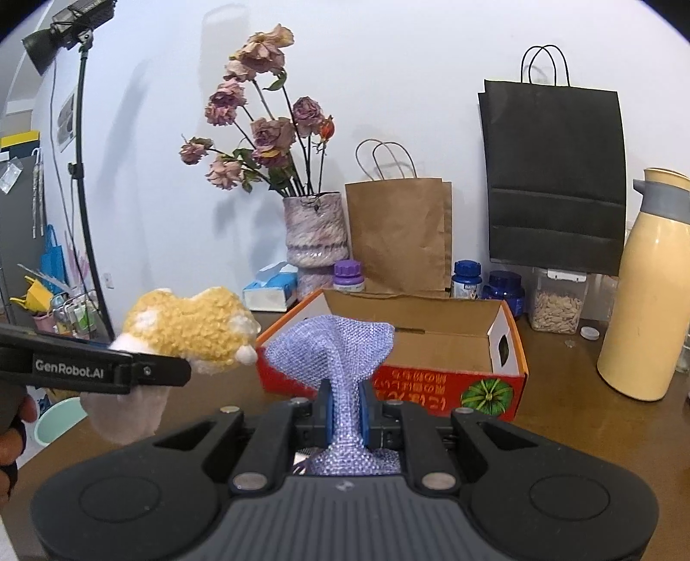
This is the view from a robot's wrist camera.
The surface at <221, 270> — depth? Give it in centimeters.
95.0 centimeters

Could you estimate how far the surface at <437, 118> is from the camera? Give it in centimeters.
55.2 centimeters

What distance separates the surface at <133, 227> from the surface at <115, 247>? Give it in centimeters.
23.3 centimeters

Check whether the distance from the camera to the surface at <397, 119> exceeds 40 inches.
no

